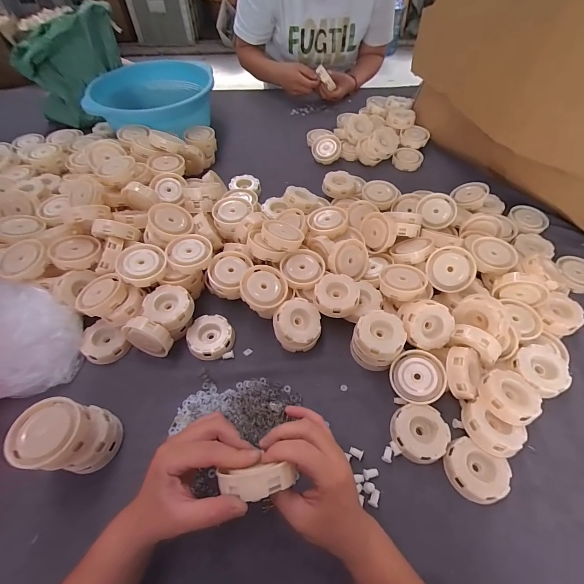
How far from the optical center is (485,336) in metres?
0.408

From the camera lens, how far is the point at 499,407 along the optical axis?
0.369 m

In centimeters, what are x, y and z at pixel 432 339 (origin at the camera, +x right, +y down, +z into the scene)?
(19.3, 6.6, 42.8)

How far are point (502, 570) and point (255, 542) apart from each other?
25.4 centimetres

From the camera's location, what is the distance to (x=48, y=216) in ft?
1.812

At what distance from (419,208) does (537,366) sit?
1.024 feet

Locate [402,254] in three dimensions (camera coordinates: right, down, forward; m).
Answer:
(0.174, -0.058, 0.493)

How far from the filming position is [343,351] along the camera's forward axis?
456 mm

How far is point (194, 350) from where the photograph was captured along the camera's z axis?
43.7cm

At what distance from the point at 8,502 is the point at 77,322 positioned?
215mm

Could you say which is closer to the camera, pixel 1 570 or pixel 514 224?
pixel 1 570

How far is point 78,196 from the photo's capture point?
1.715 feet

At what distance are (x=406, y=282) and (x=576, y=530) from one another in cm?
32.5

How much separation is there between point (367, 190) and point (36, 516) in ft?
2.226

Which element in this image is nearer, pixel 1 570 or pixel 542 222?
pixel 1 570

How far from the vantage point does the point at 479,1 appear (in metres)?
0.504

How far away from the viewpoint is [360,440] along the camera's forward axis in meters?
0.385

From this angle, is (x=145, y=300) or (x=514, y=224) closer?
(x=145, y=300)

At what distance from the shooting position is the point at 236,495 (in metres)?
0.240

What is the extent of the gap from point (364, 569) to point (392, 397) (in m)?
0.201

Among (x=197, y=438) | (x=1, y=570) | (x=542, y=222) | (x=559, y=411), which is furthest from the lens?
(x=542, y=222)

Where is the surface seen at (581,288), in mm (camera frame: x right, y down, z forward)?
(473, -6, 510)

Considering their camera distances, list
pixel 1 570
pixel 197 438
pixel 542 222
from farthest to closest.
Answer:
pixel 542 222 → pixel 1 570 → pixel 197 438
